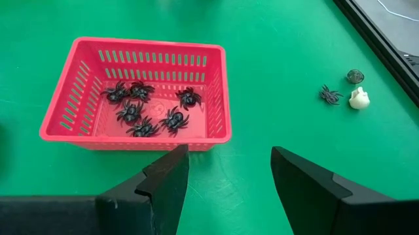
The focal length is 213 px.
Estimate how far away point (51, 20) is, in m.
0.298
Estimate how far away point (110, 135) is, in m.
0.224
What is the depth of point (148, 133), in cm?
22.9
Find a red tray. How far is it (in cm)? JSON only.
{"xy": [221, 98], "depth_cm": 20.6}
